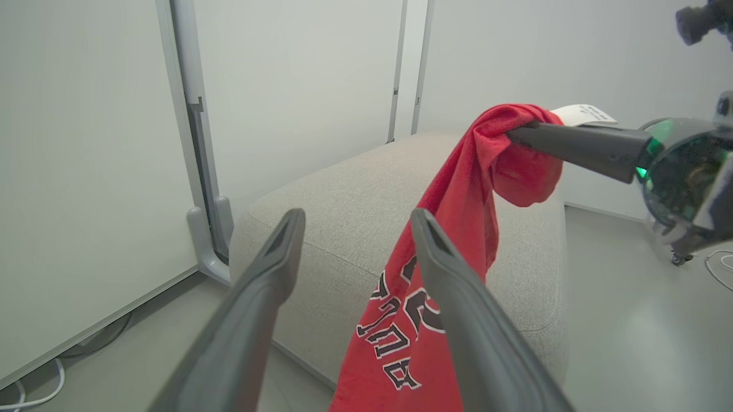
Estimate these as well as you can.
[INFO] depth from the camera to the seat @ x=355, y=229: 42.8 centimeters
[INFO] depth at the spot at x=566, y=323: 33.7 centimeters
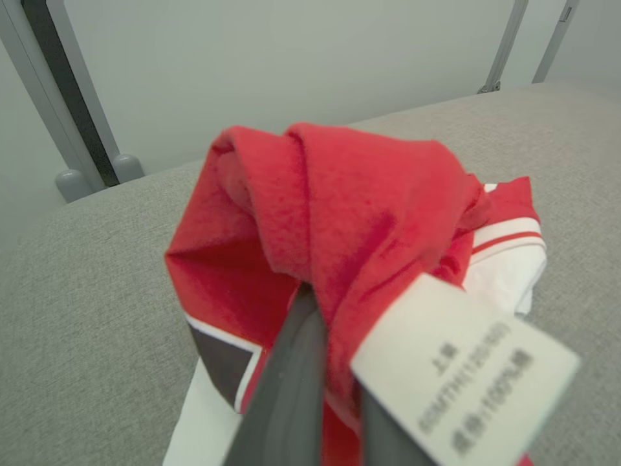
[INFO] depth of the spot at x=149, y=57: 47.0 centimeters
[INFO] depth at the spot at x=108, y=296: 19.8 centimeters
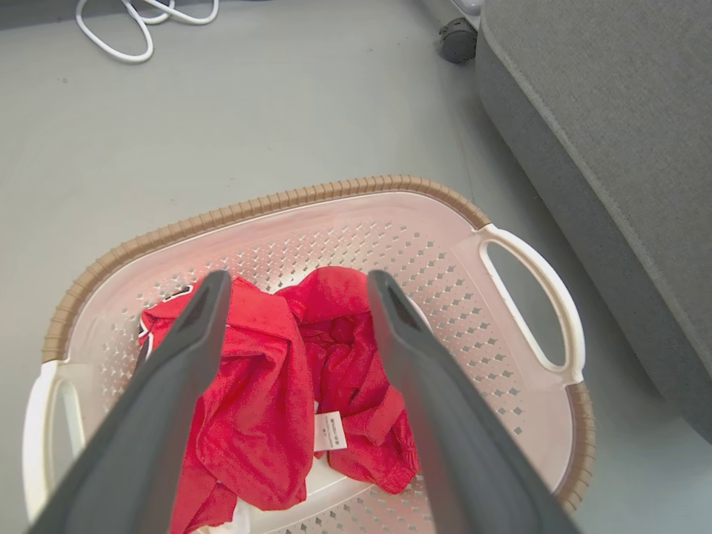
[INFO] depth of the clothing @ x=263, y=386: 22.9 centimeters
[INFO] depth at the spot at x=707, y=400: 32.7 centimeters
